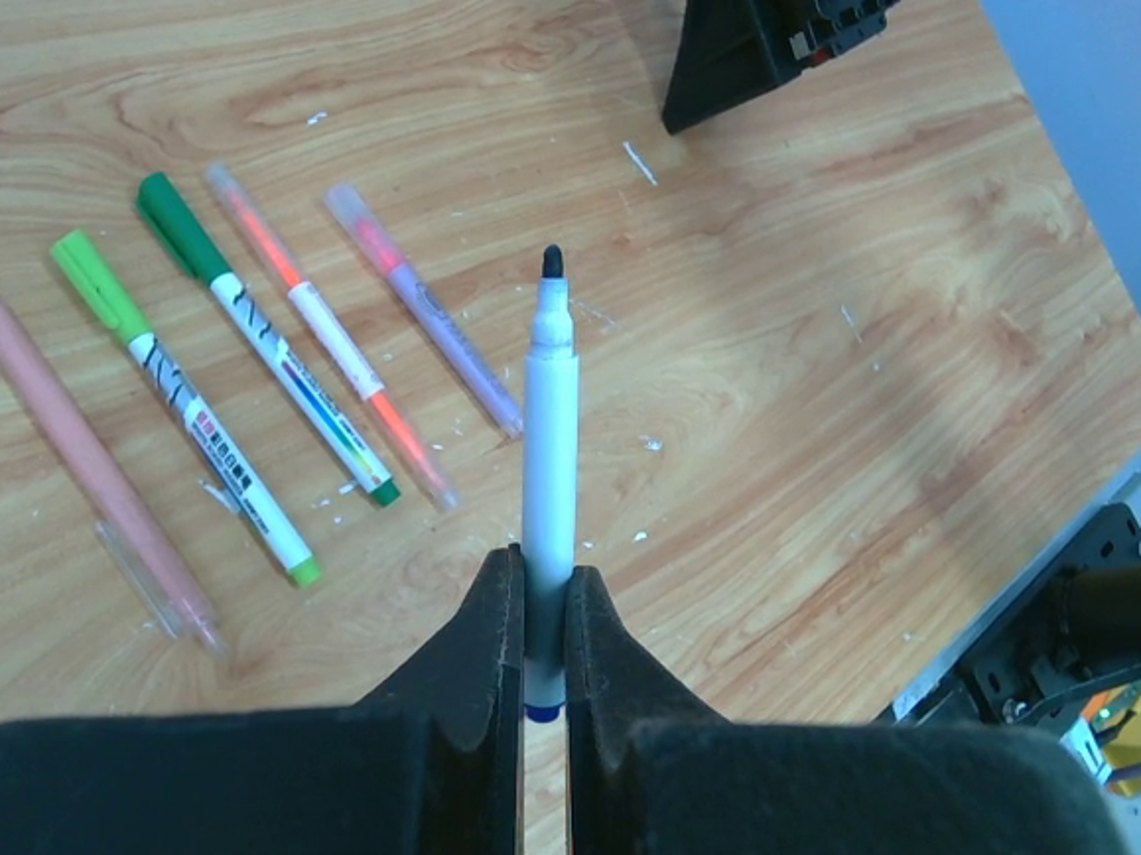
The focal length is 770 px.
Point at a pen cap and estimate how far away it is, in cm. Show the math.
Location: (77, 257)
Opposite edges: (63, 239), (137, 336)
Size in the image = sqrt((137 - 63)^2 + (336 - 239)^2) = 122 px
Physical size: about 3.9 cm
Depth = focal length * physical size / size in the image = 770 * 3.9 / 122 = 24.6 cm
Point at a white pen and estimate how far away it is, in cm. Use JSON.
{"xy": [550, 389], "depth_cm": 12.3}
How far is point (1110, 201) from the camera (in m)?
0.599
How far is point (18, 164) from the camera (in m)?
0.258
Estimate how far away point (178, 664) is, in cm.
24.8
